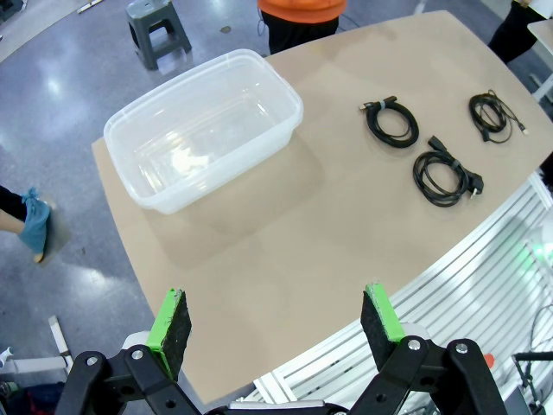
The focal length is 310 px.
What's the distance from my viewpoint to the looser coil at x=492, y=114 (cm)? 67.1cm from the camera.
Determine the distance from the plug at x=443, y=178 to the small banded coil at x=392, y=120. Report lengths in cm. Somewhere around 17.0cm.
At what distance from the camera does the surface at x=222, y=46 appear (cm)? 190.2cm or so.
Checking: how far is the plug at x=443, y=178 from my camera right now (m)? I'd say 0.603m.
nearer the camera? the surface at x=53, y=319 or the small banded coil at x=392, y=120 The small banded coil at x=392, y=120 is nearer the lens.
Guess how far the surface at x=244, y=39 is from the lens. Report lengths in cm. 191.8cm from the camera.
